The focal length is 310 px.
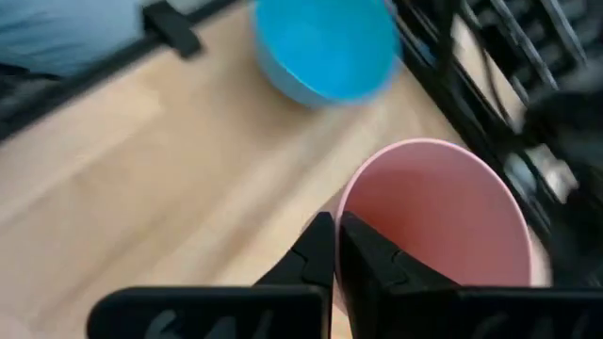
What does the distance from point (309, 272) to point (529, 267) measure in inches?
3.55

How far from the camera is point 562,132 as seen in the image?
0.35 metres

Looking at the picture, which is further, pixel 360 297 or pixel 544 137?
pixel 544 137

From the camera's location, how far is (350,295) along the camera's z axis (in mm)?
83

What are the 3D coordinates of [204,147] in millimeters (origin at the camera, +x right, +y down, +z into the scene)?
(-86, -21, 270)

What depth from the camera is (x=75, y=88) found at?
0.23 m

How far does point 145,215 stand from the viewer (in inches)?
9.44

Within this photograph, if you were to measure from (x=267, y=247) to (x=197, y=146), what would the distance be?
10.9cm

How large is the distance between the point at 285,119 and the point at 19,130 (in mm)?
209

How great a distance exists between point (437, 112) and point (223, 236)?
323 mm

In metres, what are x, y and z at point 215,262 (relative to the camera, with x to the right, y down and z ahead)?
(-0.073, 0.077, 0.257)

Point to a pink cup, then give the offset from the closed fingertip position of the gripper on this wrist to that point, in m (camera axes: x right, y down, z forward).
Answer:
[434,217], offset (0.050, 0.003, 0.030)

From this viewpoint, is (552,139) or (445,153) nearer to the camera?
(445,153)

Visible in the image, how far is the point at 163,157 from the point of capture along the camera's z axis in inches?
9.96

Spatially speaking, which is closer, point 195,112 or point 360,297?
point 360,297

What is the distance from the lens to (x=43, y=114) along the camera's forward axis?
8.73 inches

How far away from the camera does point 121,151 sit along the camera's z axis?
24.0 cm

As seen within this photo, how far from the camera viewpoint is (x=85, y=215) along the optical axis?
0.730 ft
